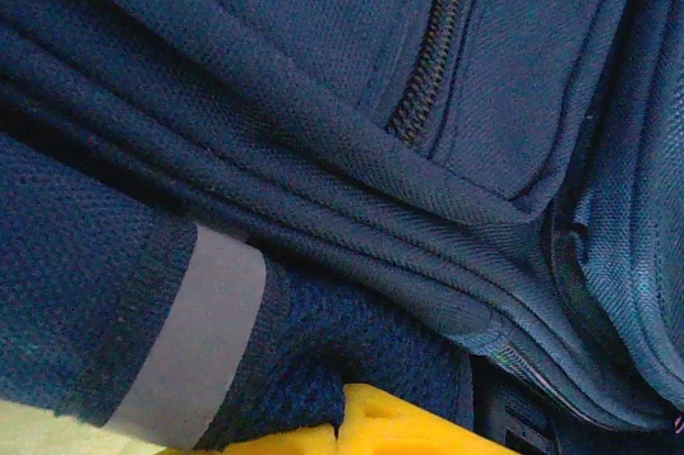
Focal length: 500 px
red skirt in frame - No.
